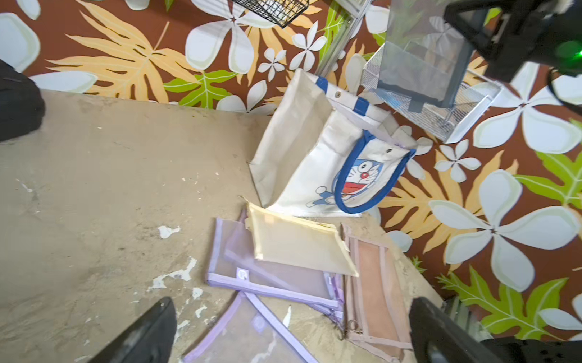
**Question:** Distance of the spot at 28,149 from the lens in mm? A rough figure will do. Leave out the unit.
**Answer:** 339

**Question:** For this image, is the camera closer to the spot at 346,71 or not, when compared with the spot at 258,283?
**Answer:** no

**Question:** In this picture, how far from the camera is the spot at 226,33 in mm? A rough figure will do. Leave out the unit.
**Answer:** 561

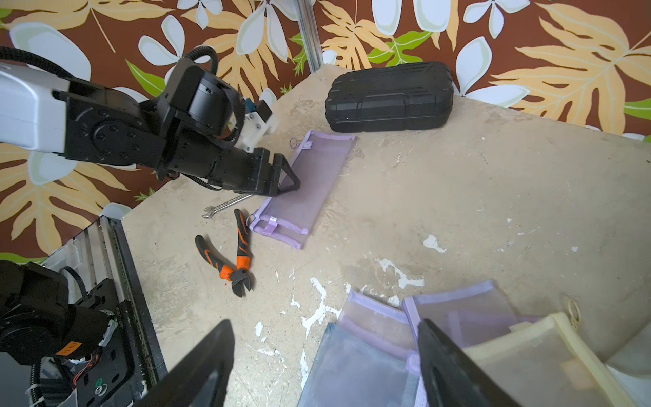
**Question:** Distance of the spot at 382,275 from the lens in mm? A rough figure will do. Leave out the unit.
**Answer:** 321

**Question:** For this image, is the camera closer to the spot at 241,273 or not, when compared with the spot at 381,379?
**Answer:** no

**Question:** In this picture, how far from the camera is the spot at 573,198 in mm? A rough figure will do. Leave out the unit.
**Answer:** 320

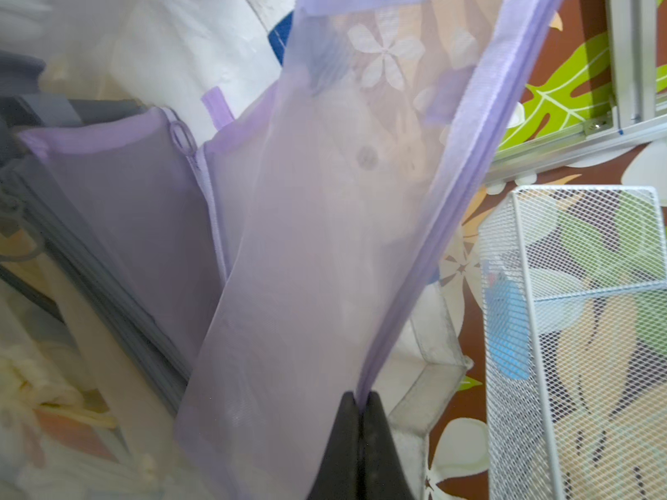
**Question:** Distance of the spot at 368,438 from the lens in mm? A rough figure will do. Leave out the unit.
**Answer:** 72

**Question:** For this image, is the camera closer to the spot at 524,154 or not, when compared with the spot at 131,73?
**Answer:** no

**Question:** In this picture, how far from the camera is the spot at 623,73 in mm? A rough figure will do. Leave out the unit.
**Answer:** 260

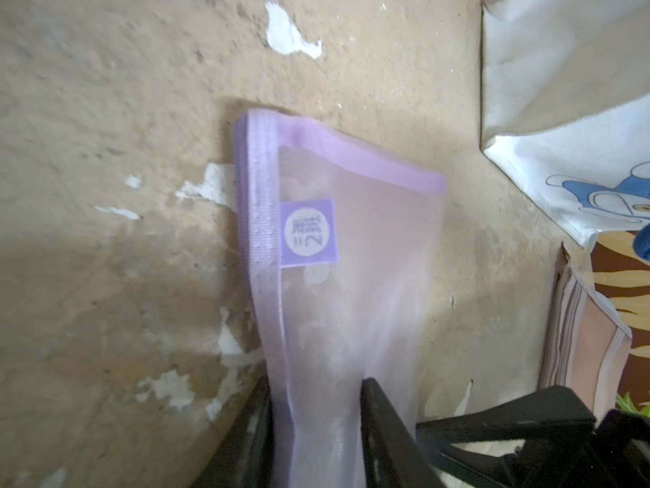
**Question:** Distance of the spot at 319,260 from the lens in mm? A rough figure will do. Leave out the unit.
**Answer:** 119

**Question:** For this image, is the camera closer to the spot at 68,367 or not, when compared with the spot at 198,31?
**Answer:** yes

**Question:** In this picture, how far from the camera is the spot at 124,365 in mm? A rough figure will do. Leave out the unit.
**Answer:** 75

